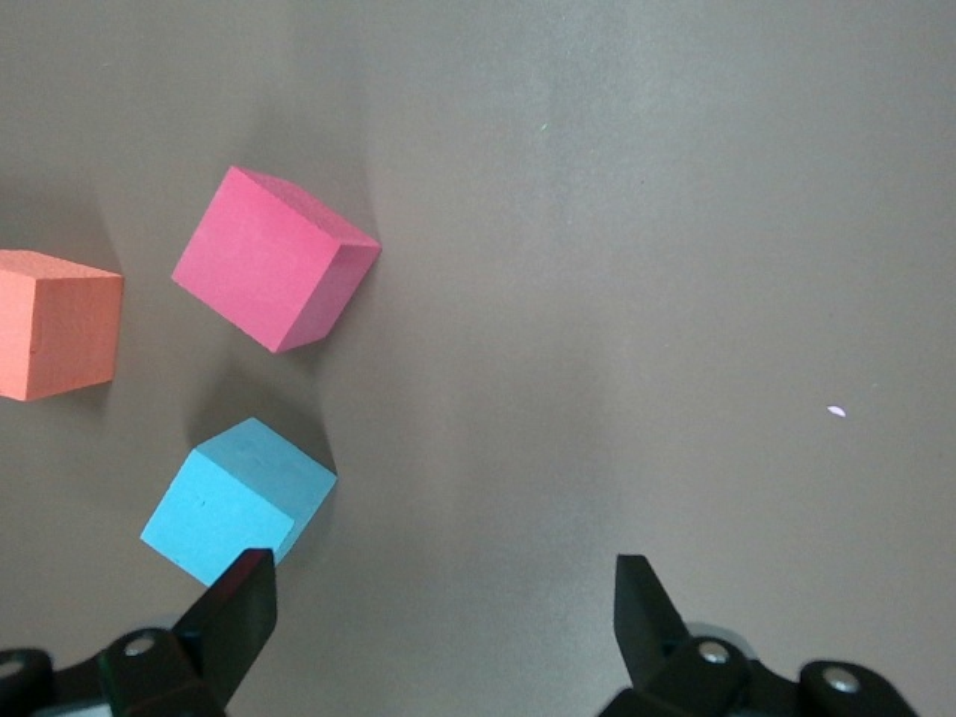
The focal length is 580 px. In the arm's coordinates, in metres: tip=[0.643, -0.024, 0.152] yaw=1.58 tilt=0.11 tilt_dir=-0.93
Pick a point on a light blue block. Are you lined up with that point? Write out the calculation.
Light blue block: at (247, 492)
Where the gripper would land: (490, 433)
Error right in the image ~ -0.113 m
Error up in the image ~ -0.014 m
Image right, in the arm's axes = (cos(yaw), sin(yaw)) = (cos(1.58), sin(1.58)) = (-0.009, 1.000)
Image up, in the arm's axes = (-sin(yaw), cos(yaw)) = (-1.000, -0.009)
Move = error right * image right + error up * image up = -0.113 * (-0.009, 1.000) + (-0.014) * (-1.000, -0.009) = (0.015, -0.113) m
Goal = tip + move = (0.643, -0.024) + (0.015, -0.113) = (0.658, -0.137) m
Distance to move = sqrt(0.015**2 + (-0.113)**2) = 0.114 m
Lined up (within 0.02 m)? 0.114 >= 0.02, so no
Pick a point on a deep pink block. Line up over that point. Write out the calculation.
Deep pink block: at (274, 260)
Where the gripper would land: (490, 433)
Error right in the image ~ -0.089 m
Error up in the image ~ 0.095 m
Image right, in the arm's axes = (cos(yaw), sin(yaw)) = (cos(1.58), sin(1.58)) = (-0.009, 1.000)
Image up, in the arm's axes = (-sin(yaw), cos(yaw)) = (-1.000, -0.009)
Move = error right * image right + error up * image up = -0.089 * (-0.009, 1.000) + 0.095 * (-1.000, -0.009) = (-0.094, -0.090) m
Goal = tip + move = (0.643, -0.024) + (-0.094, -0.090) = (0.549, -0.114) m
Distance to move = sqrt((-0.094)**2 + (-0.090)**2) = 0.130 m
Lined up to begin with (within 0.02 m)? 0.130 >= 0.02, so no
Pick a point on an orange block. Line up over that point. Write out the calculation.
Orange block: at (57, 302)
Where the gripper would land: (490, 433)
Error right in the image ~ -0.211 m
Error up in the image ~ 0.078 m
Image right, in the arm's axes = (cos(yaw), sin(yaw)) = (cos(1.58), sin(1.58)) = (-0.009, 1.000)
Image up, in the arm's axes = (-sin(yaw), cos(yaw)) = (-1.000, -0.009)
Move = error right * image right + error up * image up = -0.211 * (-0.009, 1.000) + 0.078 * (-1.000, -0.009) = (-0.076, -0.212) m
Goal = tip + move = (0.643, -0.024) + (-0.076, -0.212) = (0.567, -0.236) m
Distance to move = sqrt((-0.076)**2 + (-0.212)**2) = 0.225 m
Lined up to begin with (within 0.02 m)? 0.225 >= 0.02, so no
